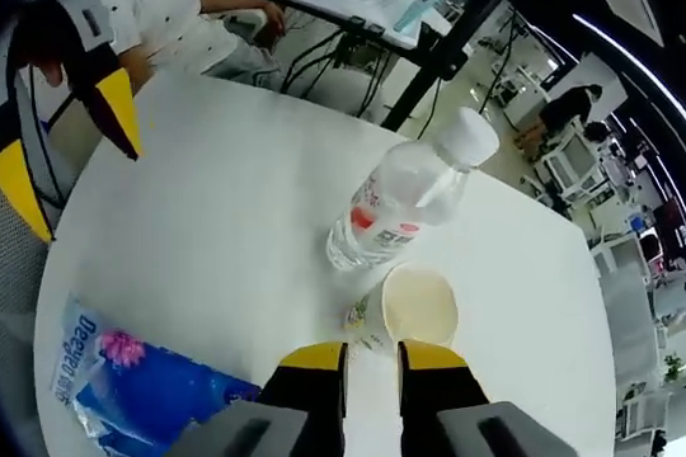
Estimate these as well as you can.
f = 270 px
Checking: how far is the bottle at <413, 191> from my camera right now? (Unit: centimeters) about 15.5cm
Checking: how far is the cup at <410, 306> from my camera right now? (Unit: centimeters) about 17.6cm
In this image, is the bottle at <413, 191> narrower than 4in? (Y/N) Y
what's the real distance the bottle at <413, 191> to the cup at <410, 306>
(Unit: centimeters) about 7.9cm
